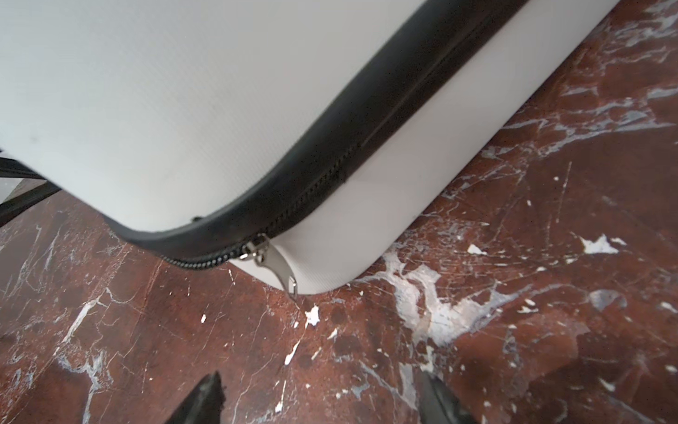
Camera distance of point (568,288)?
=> 14.9 cm
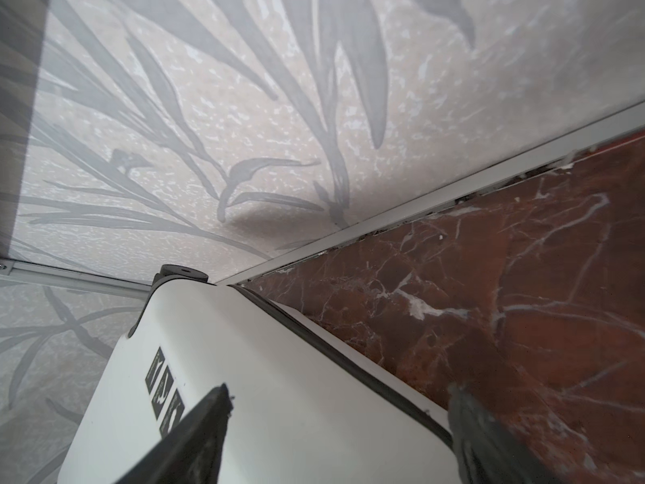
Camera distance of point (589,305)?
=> 20.5 cm
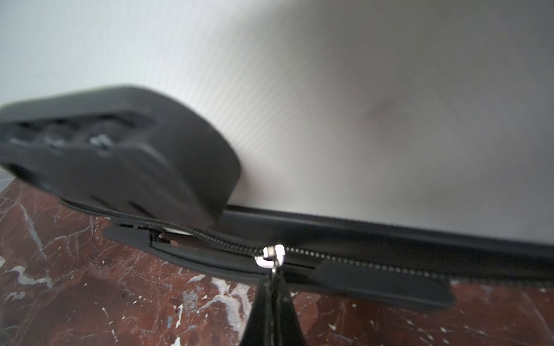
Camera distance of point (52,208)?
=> 34.0 cm
